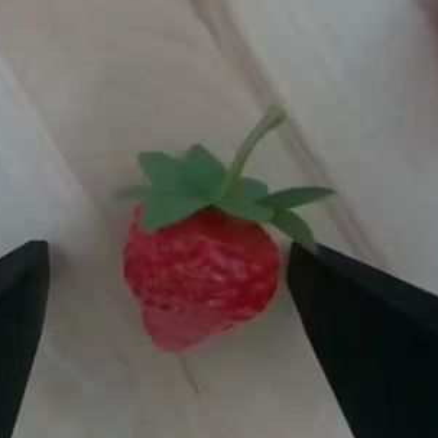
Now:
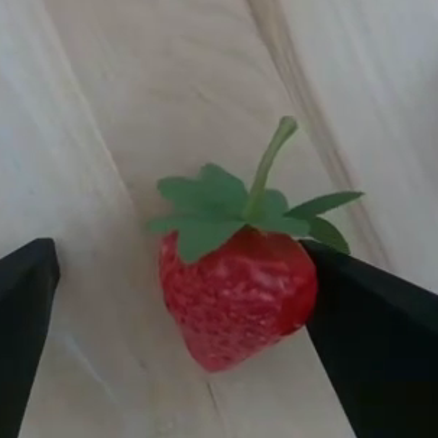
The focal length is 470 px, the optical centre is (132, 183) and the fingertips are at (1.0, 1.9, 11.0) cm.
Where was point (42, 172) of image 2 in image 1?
out of view
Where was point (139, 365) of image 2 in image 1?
[118, 359]
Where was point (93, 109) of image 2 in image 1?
[40, 115]
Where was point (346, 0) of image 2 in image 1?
out of view
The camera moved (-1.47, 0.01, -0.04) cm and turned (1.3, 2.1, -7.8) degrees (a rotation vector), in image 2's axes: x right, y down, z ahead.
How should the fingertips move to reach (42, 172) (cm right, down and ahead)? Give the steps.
Match in image 1: out of view, so can't triangulate
Estimated depth ≈ 11.1 cm
Right of the camera = (x - centre x) * depth / focal length = (42 - 132) * 11.1 / 470 = -2.1 cm
Down from the camera = (y - centre y) * depth / focal length = (172 - 183) * 11.1 / 470 = -0.3 cm
From the fingertips = (right, down, depth) - fingertips = (-2.1, -0.3, 11.1) - (1.0, 1.9, 11.0) = (-3.1, -2.2, 0.1) cm
Between the fingers? no
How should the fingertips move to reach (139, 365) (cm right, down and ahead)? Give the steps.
Match in image 1: (118, 359)
Lens distortion: small
Corrected for the turn = (118, 359) rotated by (-1.3, -2.1, 7.8) degrees = (76, 367)
Disparity in x = 76 - 139 = -63 px
Pixels from centre = 76 - 132 = -56 px
Depth = (focal length * move right - pixels from centre * move ahead) / disparity = (470 * (-1.47) - (-56) * (-0.04)) / (-63) = (-690.9 - 2.24) / (-63) = -693.14 / (-63) = 11.0 cm
Right of the camera = (x - centre x) * depth / focal length = (139 - 132) * 11.0 / 470 = 0.2 cm
Down from the camera = (y - centre y) * depth / focal length = (365 - 183) * 11.0 / 470 = 4.3 cm
From the fingertips = (right, down, depth) - fingertips = (0.2, 4.3, 11.0) - (1.0, 1.9, 11.0) = (-0.8, 2.4, 0.0) cm
Between the fingers? no
